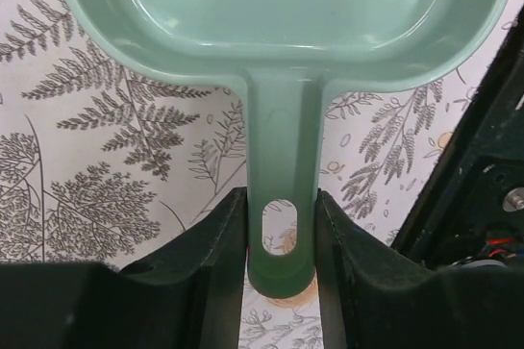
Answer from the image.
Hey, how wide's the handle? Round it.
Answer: 2 centimetres.
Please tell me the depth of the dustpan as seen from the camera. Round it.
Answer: 14 centimetres.
